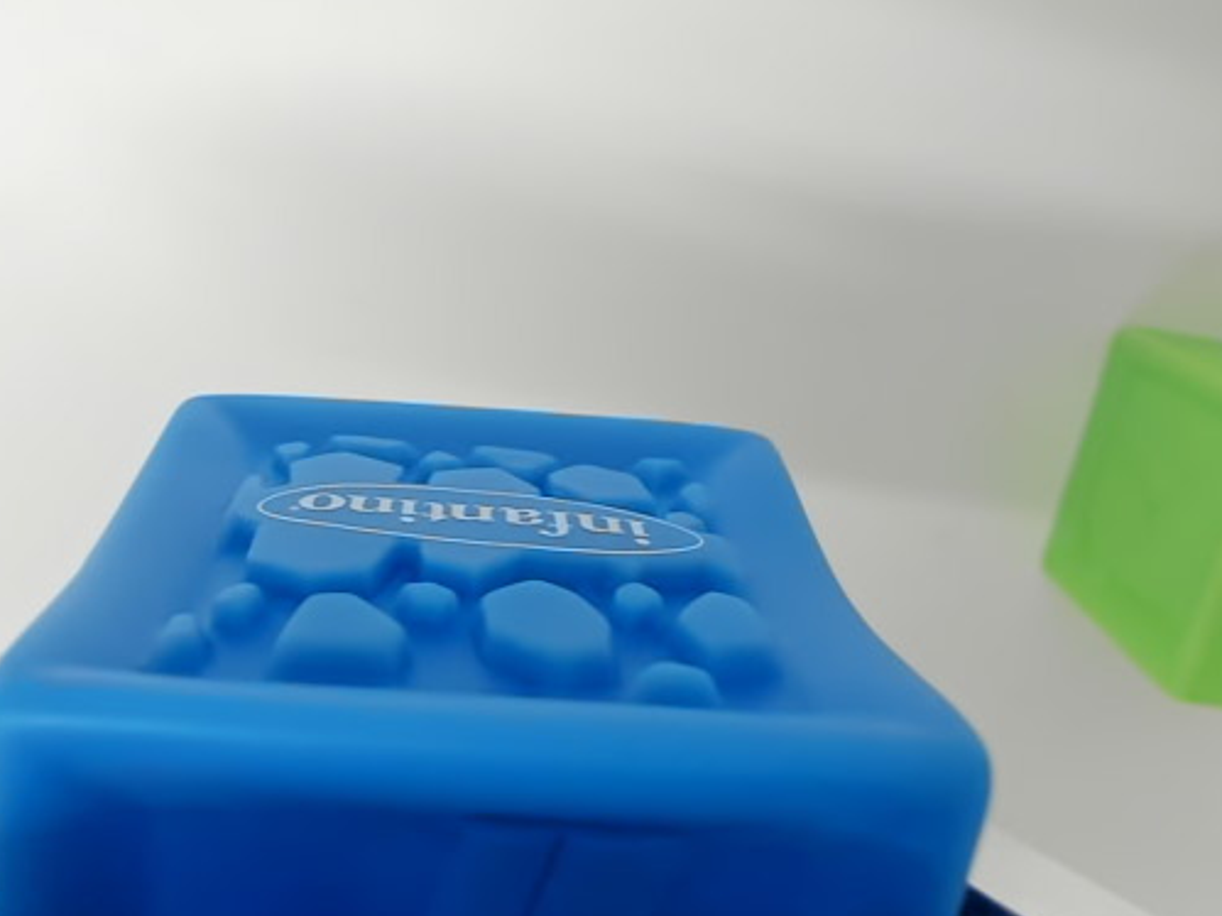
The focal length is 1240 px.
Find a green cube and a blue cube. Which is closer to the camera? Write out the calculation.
Green cube: pixel (1144, 552), depth ≈ 22.6 cm
Blue cube: pixel (397, 687), depth ≈ 7.5 cm
Depths: 7.5 < 22.6
Closer: blue cube
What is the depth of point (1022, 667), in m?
0.27
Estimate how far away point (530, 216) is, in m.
0.24
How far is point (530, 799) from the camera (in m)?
0.07
